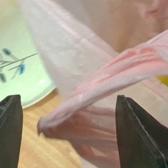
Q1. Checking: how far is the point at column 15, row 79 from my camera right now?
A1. 416 mm

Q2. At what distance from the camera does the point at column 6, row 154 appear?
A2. 115 mm

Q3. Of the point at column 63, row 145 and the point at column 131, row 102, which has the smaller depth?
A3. The point at column 131, row 102

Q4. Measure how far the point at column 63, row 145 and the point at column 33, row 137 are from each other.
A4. 37 mm

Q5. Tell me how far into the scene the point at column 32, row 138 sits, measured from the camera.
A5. 407 mm

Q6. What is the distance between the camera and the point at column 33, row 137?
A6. 407 mm

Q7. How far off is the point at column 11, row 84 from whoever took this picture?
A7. 416 mm

